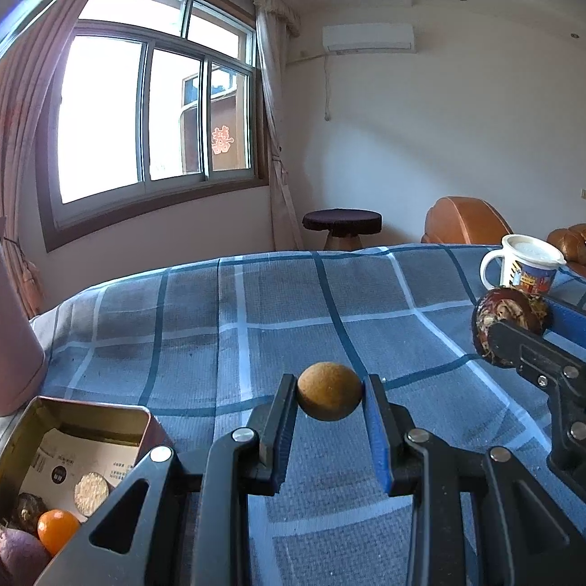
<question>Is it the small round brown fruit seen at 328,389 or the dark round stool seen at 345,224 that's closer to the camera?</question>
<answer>The small round brown fruit is closer to the camera.</answer>
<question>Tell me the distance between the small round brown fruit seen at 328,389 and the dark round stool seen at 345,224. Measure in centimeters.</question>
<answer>I get 197.8 centimeters.</answer>
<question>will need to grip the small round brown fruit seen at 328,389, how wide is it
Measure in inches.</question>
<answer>Best guess: 1.0 inches.</answer>
